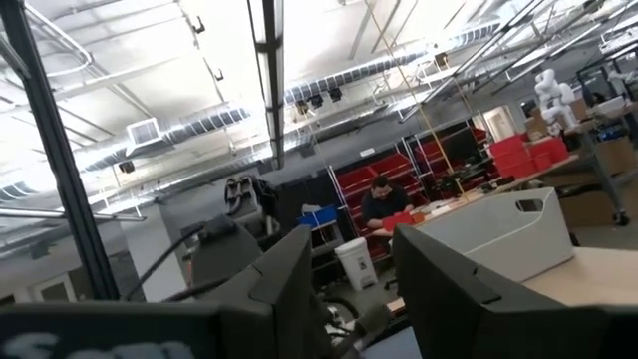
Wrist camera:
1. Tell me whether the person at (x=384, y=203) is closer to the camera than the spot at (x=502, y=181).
no
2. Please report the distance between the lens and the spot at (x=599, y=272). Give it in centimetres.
roughly 32.1 centimetres
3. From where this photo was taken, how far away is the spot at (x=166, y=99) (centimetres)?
roughly 341.1 centimetres
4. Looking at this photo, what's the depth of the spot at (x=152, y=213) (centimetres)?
roughly 468.8 centimetres
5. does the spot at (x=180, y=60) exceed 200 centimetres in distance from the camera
yes
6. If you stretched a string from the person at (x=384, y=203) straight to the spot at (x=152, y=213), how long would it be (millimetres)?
roughly 3495 millimetres
